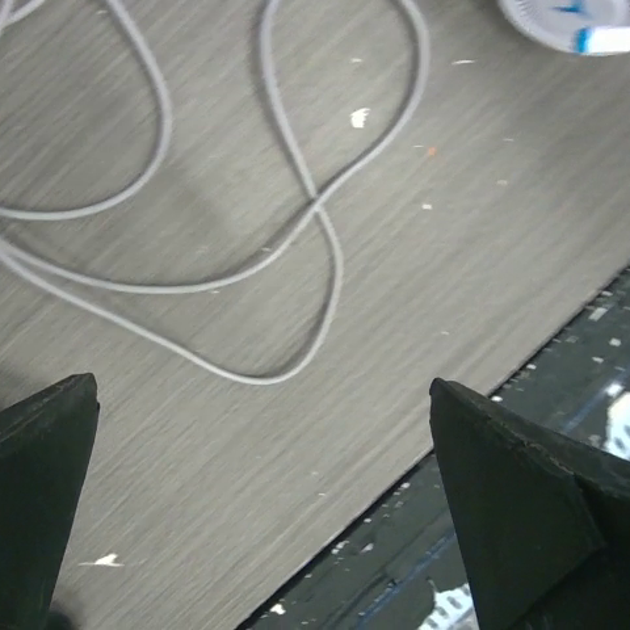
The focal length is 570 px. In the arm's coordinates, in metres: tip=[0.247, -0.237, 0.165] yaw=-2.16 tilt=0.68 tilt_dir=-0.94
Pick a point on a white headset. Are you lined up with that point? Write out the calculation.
White headset: pixel (586, 26)
Going straight down, the gripper lands at: (186, 287)
Error right in the picture ≈ 0.177 m
Error up in the picture ≈ 0.122 m
Picture right, in the arm's axes = (cos(yaw), sin(yaw)) = (cos(-2.16), sin(-2.16)) = (-0.556, -0.831)
Picture up, in the arm's axes = (-sin(yaw), cos(yaw)) = (0.831, -0.556)
Move = error right × picture right + error up × picture up = 0.177 × (-0.556, -0.831) + 0.122 × (0.831, -0.556) = (0.003, -0.215) m
New position = tip + move = (0.247, -0.237) + (0.003, -0.215) = (0.250, -0.452) m
Distance to move = √(0.003² + (-0.215)²) = 0.215 m
Lined up (within 0.02 m)? 0.215 ≥ 0.02, so no
